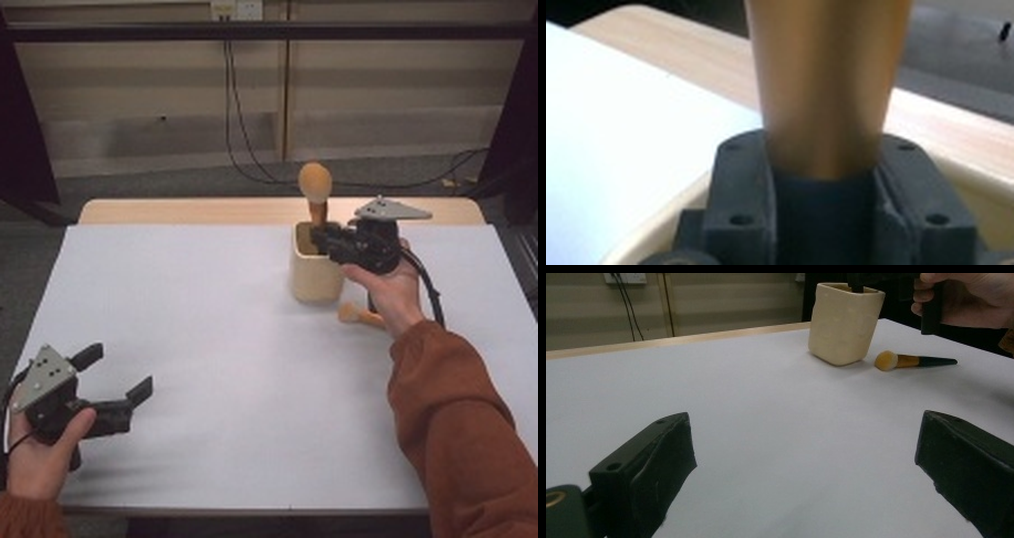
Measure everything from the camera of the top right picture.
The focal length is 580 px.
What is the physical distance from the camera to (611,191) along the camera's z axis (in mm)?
302

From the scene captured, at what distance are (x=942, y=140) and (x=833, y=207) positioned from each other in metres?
0.272

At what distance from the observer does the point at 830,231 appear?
90 millimetres

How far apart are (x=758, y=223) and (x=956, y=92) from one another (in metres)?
1.604

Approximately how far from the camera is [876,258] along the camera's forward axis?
0.091 metres

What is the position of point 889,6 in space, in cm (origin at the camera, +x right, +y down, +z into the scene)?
(1.5, -1.7, 7.9)

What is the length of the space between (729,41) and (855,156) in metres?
0.405

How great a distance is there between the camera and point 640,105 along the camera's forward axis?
370 mm

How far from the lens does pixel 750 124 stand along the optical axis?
0.342 m

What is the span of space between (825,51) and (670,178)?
0.781 ft

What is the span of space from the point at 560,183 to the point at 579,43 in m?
0.176

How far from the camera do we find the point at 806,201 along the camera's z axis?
0.089 meters

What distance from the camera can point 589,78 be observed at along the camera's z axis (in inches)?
15.95

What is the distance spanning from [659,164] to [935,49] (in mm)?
1614

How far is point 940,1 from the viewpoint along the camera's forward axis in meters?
1.456

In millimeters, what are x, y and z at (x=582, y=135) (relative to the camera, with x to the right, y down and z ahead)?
(-120, 2, 347)

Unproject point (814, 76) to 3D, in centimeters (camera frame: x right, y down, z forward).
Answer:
(0.5, -0.8, 8.2)

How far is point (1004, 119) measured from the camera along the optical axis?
1.470 meters
